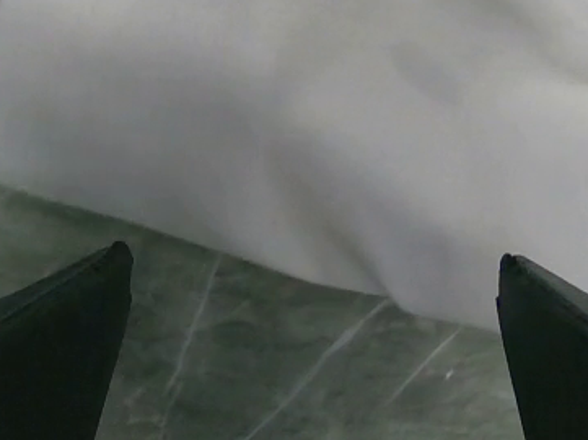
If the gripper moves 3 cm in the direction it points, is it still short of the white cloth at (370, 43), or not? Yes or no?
Yes

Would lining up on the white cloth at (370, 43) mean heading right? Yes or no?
Yes

